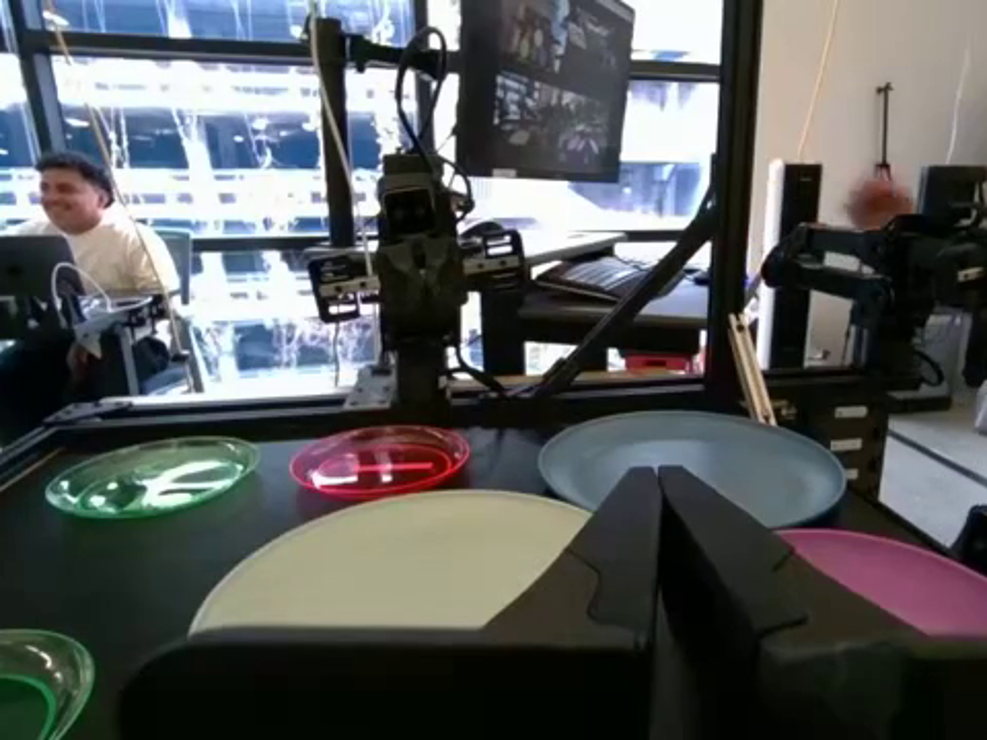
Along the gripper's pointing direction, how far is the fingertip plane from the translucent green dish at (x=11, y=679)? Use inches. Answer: Looks like 6.7 in.
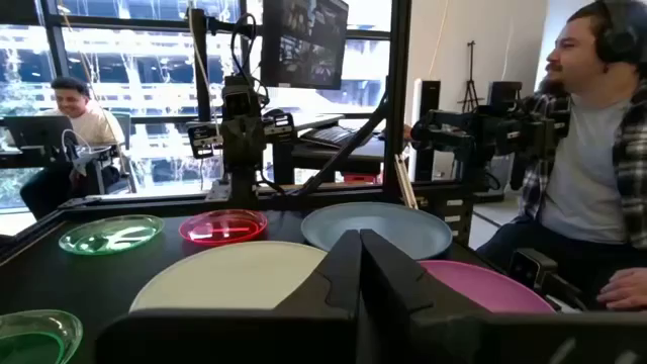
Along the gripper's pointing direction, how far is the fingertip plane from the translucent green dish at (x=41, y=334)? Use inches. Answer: Looks like 6.7 in.
